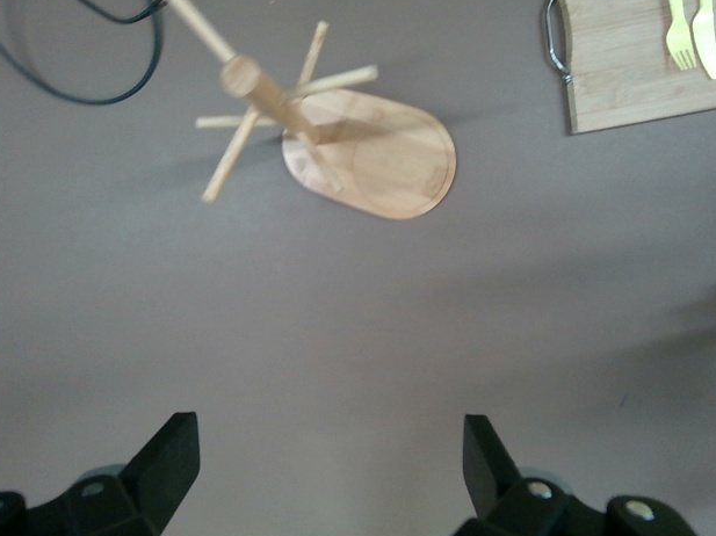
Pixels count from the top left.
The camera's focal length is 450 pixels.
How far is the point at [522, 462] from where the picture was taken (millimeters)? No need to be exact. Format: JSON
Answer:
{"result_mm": 616}
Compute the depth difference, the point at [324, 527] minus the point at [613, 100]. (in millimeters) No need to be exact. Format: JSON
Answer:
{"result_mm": 118}
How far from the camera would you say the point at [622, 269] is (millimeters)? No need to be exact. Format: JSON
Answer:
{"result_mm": 572}
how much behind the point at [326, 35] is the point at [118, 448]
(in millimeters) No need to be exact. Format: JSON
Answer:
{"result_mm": 94}
